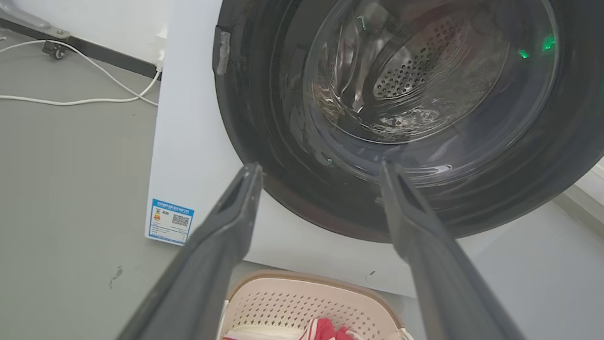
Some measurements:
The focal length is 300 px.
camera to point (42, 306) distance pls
0.514 m
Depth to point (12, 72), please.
0.875 m
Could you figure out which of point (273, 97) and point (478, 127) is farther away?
point (478, 127)
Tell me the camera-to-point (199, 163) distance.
0.479 m
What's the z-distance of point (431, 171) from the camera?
0.465 m
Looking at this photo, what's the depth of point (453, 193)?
0.453 m
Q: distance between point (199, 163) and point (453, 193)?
0.393 m
